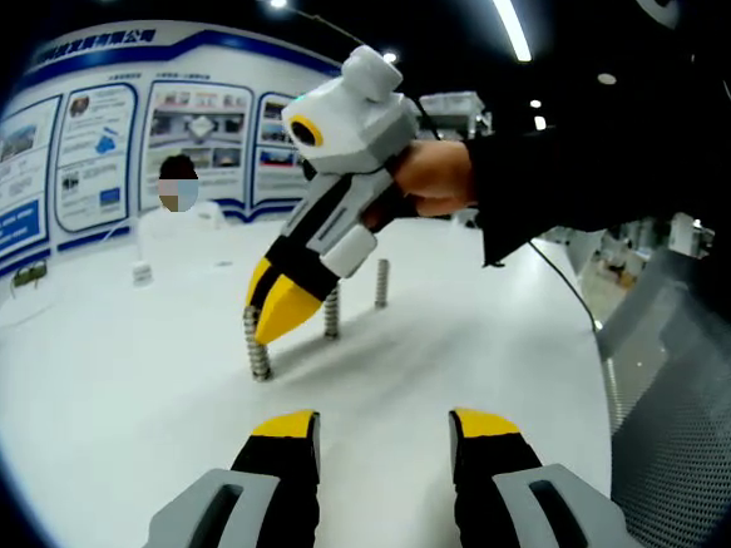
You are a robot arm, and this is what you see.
nearest pick (point (x=490, y=406), point (x=436, y=378)):
point (x=490, y=406)
point (x=251, y=216) distance from lens:
2169 millimeters
sensor-to-point (x=250, y=426) distance:
136 millimeters
point (x=252, y=202) camera distance:
2138 millimeters
point (x=439, y=258) camera distance:
589 millimeters
point (x=250, y=82) distance from viewpoint:
1690 millimeters
true distance point (x=250, y=426) to point (x=490, y=406):
166 millimeters
